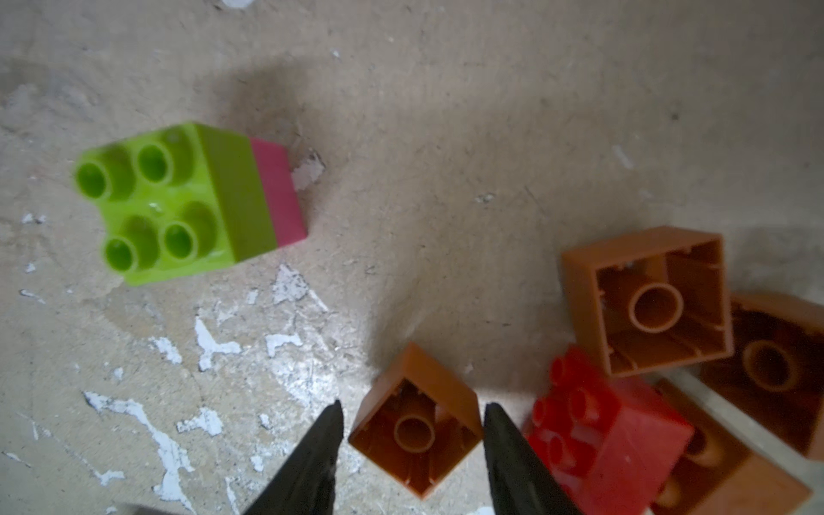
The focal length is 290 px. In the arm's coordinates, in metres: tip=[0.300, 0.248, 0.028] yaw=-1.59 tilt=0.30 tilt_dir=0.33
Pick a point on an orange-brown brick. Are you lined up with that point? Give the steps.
Orange-brown brick: pixel (414, 428)
Where the gripper would land: (412, 421)
Error right in the picture: about 0.001 m
Error up in the picture: about -0.003 m
Picture right, in the arm's axes = (cos(yaw), sin(yaw)) = (cos(-1.59), sin(-1.59)) = (-0.019, -1.000)
Picture up, in the arm's axes = (-sin(yaw), cos(yaw)) = (1.000, -0.019)
Move = error right * picture right + error up * picture up = 0.001 * (-0.019, -1.000) + (-0.003) * (1.000, -0.019) = (-0.003, -0.001) m
Target = tip + move = (0.300, 0.248) + (-0.003, -0.001) = (0.297, 0.247) m
Length of the move = sqrt((-0.003)^2 + (-0.001)^2) = 0.003 m
Lined up (within 0.02 m)? 0.003 < 0.02, so yes
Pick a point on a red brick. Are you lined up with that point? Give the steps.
Red brick: pixel (606, 431)
Where the gripper would land: (412, 421)
Error right in the picture: about 0.053 m
Error up in the picture: about 0.010 m, ignoring height (the point only appears below the landing spot because of the viewpoint)
Picture right, in the arm's axes = (cos(yaw), sin(yaw)) = (cos(-1.59), sin(-1.59)) = (-0.019, -1.000)
Picture up, in the arm's axes = (-sin(yaw), cos(yaw)) = (1.000, -0.019)
Move = error right * picture right + error up * picture up = 0.053 * (-0.019, -1.000) + 0.010 * (1.000, -0.019) = (0.009, -0.053) m
Target = tip + move = (0.300, 0.248) + (0.009, -0.053) = (0.309, 0.195) m
Length of the move = sqrt(0.009^2 + (-0.053)^2) = 0.054 m
Lined up (within 0.02 m)? 0.054 >= 0.02, so no
